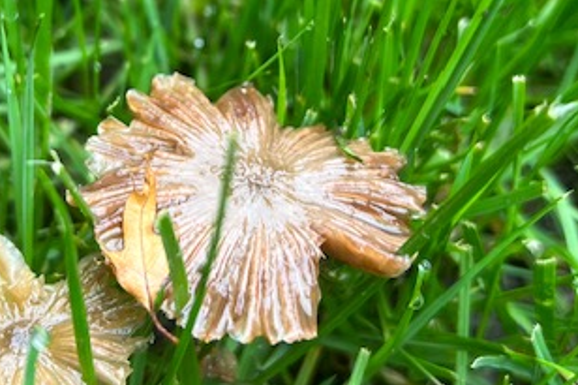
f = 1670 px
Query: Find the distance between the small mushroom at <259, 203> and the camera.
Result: 21.2 cm.
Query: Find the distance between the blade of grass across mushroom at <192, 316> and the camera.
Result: 19.6 cm.
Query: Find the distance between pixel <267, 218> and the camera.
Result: 21.0 cm.
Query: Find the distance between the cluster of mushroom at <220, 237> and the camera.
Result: 20.7 cm.
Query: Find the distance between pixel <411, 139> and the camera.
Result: 23.2 cm.
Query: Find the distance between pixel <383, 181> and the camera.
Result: 21.8 cm.
